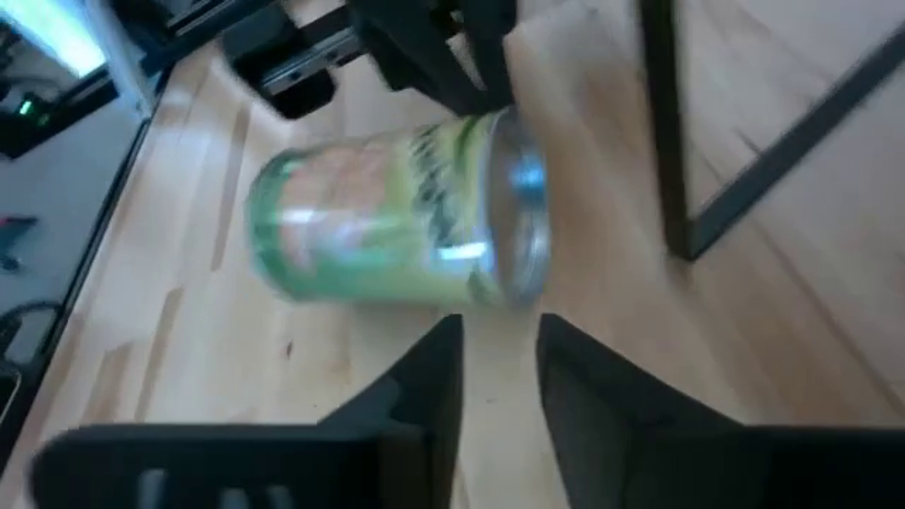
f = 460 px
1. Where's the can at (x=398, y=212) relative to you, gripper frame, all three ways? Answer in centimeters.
2.9 centimetres to the left, then 2.0 centimetres up, then 3.8 centimetres forward
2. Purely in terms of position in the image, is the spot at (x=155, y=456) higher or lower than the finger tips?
lower
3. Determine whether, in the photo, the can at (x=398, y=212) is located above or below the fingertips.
above
